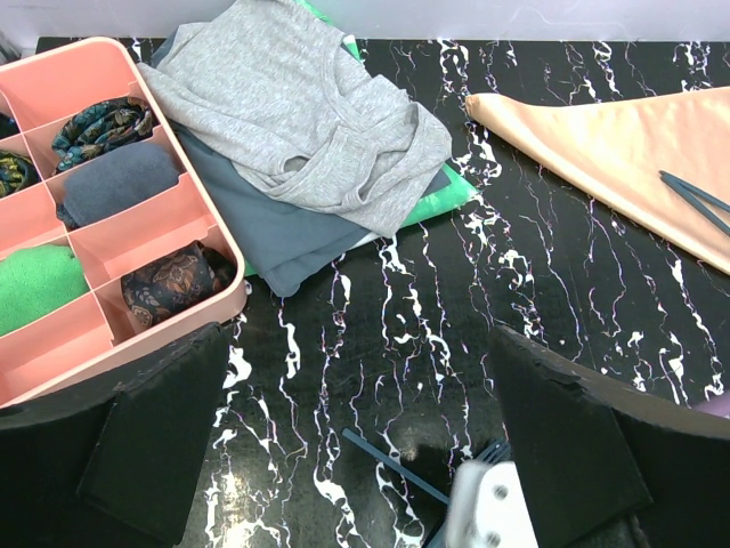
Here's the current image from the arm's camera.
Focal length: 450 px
hmm, the green cloth located at (x=41, y=279)... left of my hand or right? Compared with the jaws, the green cloth located at (x=41, y=279) is off to the left.
Give me the side offset to the pink tray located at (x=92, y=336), measured from the fingertips. Roughly is fine. Measured left/right from the fingertips, the pink tray sits 25cm left.
Must the jaws be moved left so they line up with the grey cloth located at (x=262, y=82)? Yep.
What's the forward offset of the pink tray from the fingertips along the tool axis? Roughly is fine. In the gripper's forward direction, the gap from the tips to the pink tray measures 14cm.
Compute the distance along the gripper's forward axis from the finger tips to the grey cloth located at (x=262, y=82). Roughly is fine. Along the tool axis, the grey cloth located at (x=262, y=82) sits beyond the tool tip by 37cm.
Tell me the along-axis distance from the gripper's tips to the green cloth located at (x=41, y=279). Roughly is fine. Only counting the approach direction, the green cloth located at (x=41, y=279) is forward of the fingertip plane by 14cm.
